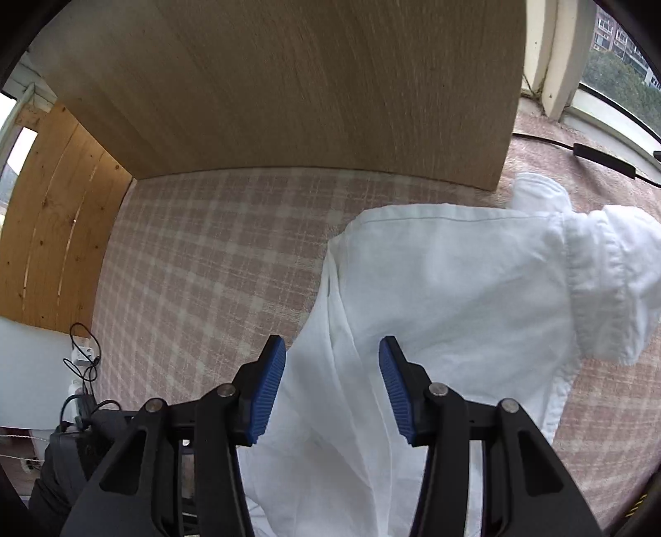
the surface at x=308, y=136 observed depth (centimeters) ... 18
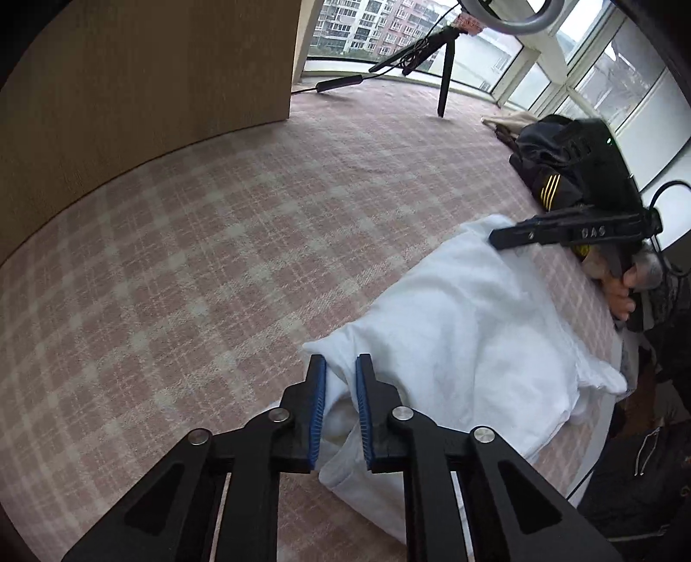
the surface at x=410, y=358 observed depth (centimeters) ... 13
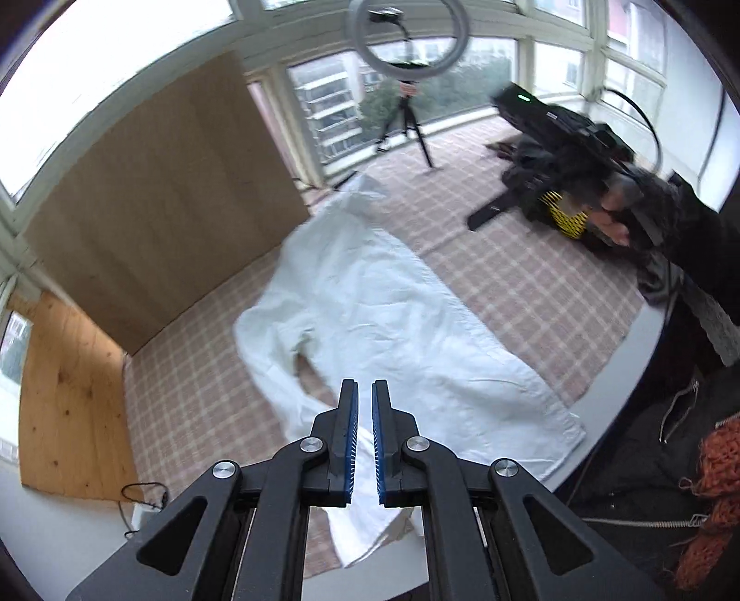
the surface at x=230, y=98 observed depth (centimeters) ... 36
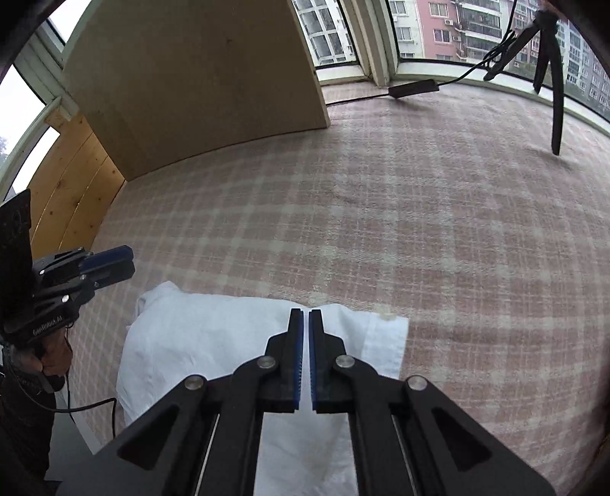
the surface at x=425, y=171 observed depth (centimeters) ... 22
